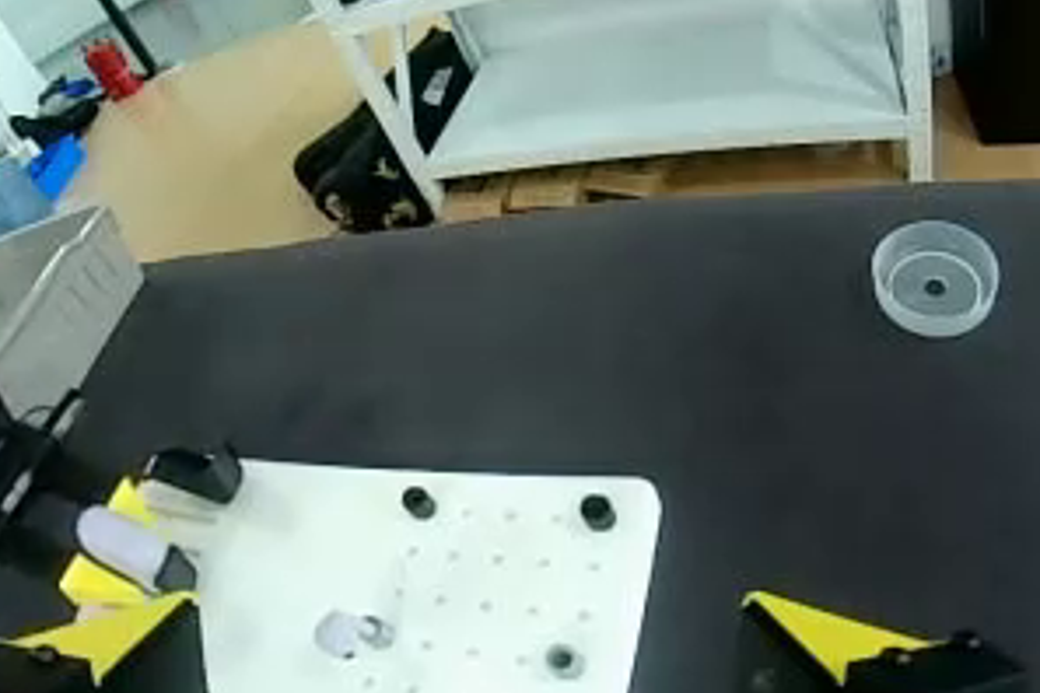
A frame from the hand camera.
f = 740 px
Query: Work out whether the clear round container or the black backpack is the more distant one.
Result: The farther one is the black backpack.
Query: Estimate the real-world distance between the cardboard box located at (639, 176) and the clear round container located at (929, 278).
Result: Roughly 134.1 centimetres in a straight line.
